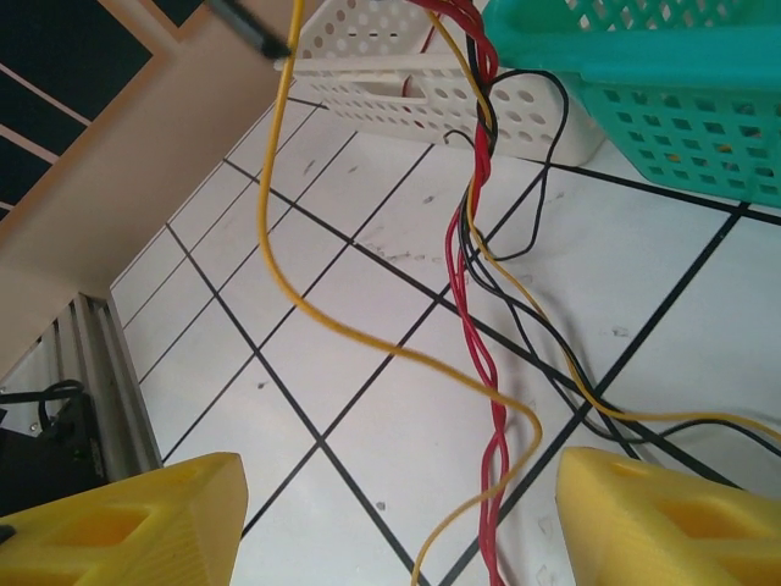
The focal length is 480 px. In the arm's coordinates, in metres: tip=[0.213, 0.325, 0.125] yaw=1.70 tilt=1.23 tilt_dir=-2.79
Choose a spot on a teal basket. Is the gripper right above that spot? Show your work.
Teal basket: at (676, 76)
Going straight down, the gripper lands at: (572, 574)
Error right in the picture ~ 0.080 m
Error up in the picture ~ 0.086 m
Picture right, in the arm's axes = (cos(yaw), sin(yaw)) = (cos(1.70), sin(1.70)) = (-0.129, 0.992)
Picture up, in the arm's axes = (-sin(yaw), cos(yaw)) = (-0.992, -0.129)
Move = error right * picture right + error up * picture up = 0.080 * (-0.129, 0.992) + 0.086 * (-0.992, -0.129) = (-0.096, 0.068) m
Target = tip + move = (0.213, 0.325) + (-0.096, 0.068) = (0.117, 0.393) m
Length of the move = sqrt((-0.096)**2 + 0.068**2) = 0.118 m
Lined up (within 0.02 m)? 0.118 >= 0.02, so no
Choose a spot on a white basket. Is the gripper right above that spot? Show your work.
White basket: at (359, 48)
Going straight down, the gripper lands at: (572, 574)
Error right in the picture ~ -0.066 m
Error up in the picture ~ 0.394 m
Picture right, in the arm's axes = (cos(yaw), sin(yaw)) = (cos(1.70), sin(1.70)) = (-0.129, 0.992)
Picture up, in the arm's axes = (-sin(yaw), cos(yaw)) = (-0.992, -0.129)
Move = error right * picture right + error up * picture up = -0.066 * (-0.129, 0.992) + 0.394 * (-0.992, -0.129) = (-0.382, -0.116) m
Target = tip + move = (0.213, 0.325) + (-0.382, -0.116) = (-0.169, 0.209) m
Length of the move = sqrt((-0.382)**2 + (-0.116)**2) = 0.399 m
Lined up (within 0.02 m)? 0.399 >= 0.02, so no
